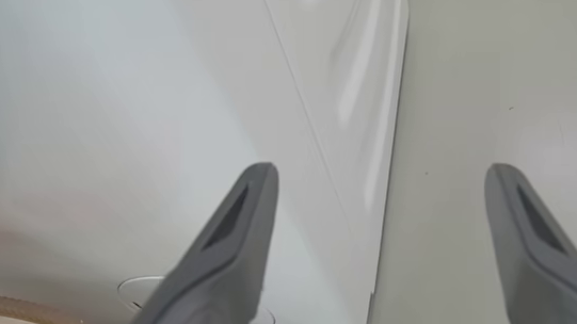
Prompt: Is it more than 2 inches from the camera to the surface at (514, 219)?
A: No
B: Yes
Response: B

Prompt: What is the depth value of the surface at (409, 292)?
A: 17.4 inches
B: 11.2 inches
C: 27.0 inches
Response: A

Prompt: How much is the distance from the surface at (418, 122) to the surface at (516, 309)?
A: 31.1 inches
B: 7.7 inches
C: 12.3 inches
D: 19.5 inches
Response: D

